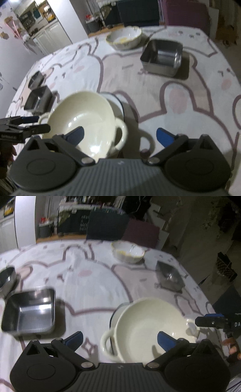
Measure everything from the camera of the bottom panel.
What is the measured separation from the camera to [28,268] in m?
0.283

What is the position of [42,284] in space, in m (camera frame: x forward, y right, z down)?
(0.263, -0.223, -0.064)

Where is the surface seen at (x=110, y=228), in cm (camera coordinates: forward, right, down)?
(91.8, -9.7, -77.6)

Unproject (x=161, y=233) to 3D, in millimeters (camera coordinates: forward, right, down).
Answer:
(1883, 859, -1517)

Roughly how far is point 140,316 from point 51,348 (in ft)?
0.594

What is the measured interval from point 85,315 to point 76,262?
0.213 m

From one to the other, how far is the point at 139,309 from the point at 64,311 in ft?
0.544

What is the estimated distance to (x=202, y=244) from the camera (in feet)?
5.785

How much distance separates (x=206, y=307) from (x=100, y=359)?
48.5 cm

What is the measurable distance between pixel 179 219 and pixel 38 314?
10.341ft

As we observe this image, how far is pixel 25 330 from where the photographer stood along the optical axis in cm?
15.7

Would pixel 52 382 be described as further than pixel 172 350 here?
No

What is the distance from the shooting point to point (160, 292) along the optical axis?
0.366 metres

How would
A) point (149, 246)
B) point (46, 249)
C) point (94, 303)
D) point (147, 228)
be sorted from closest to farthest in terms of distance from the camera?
point (94, 303) → point (46, 249) → point (147, 228) → point (149, 246)

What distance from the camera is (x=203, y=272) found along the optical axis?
6.305 feet

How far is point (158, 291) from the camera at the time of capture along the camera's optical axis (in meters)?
0.364

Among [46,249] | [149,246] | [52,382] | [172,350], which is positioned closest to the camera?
[52,382]

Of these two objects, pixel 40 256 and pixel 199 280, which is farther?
pixel 199 280

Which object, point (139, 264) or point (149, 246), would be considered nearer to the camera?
point (139, 264)

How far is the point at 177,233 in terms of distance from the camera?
2.222m

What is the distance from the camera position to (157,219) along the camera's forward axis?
5.213ft

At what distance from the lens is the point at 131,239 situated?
168.1 centimetres

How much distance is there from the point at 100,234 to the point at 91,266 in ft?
2.805
